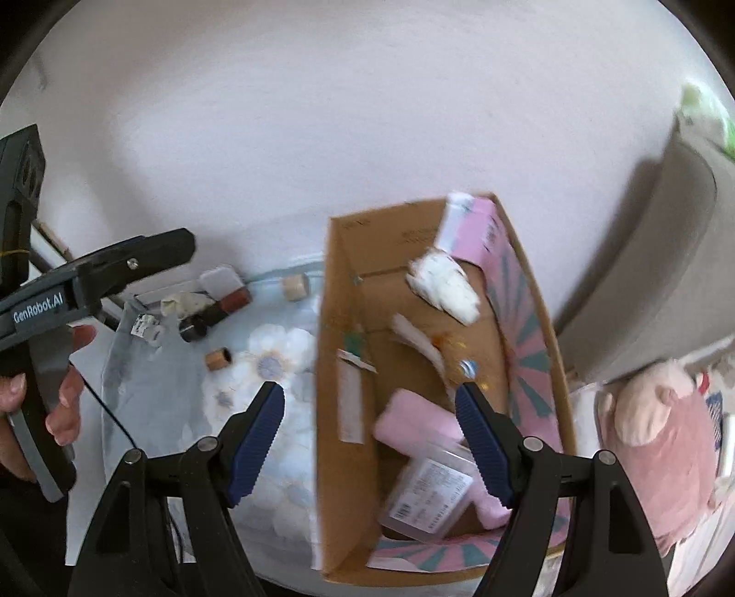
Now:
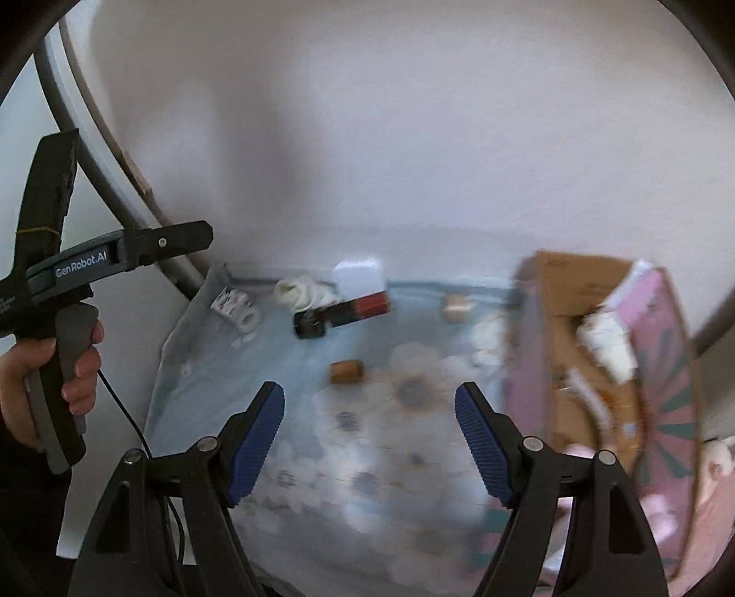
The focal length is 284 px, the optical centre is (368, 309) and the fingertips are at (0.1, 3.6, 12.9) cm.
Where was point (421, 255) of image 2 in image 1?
[262, 249]
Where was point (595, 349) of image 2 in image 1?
[425, 294]
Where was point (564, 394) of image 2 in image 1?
[397, 343]
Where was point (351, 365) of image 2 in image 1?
[219, 353]
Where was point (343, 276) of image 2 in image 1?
[208, 283]
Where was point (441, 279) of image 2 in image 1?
[282, 265]
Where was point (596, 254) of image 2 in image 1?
[398, 203]
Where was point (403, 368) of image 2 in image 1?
[259, 347]
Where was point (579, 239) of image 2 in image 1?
[378, 194]
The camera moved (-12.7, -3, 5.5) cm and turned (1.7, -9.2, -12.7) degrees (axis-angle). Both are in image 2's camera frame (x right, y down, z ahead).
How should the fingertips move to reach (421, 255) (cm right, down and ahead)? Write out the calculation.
Same point in image 1: (262, 249)
Lens distortion: too large to triangulate
Estimated depth ≈ 29.8 cm
Right of the camera ≈ 5.7 cm
Down from the camera ≈ -5.8 cm
From the fingertips = (right, down, depth) - fingertips = (5.7, -5.8, 29.8) - (0.1, 3.6, 12.9) = (5.6, -9.4, 16.9) cm
Between the fingers? no
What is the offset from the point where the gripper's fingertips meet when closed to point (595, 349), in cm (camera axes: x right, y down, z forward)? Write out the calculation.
Same point in image 1: (425, 294)
Lens distortion: too large to triangulate
Estimated depth ≈ 21.7 cm
Right of the camera ≈ 23.1 cm
Down from the camera ≈ 4.1 cm
From the fingertips = (right, down, depth) - fingertips = (23.1, 4.1, 21.7) - (0.1, 3.6, 12.9) = (23.0, 0.5, 8.8) cm
Between the fingers? no
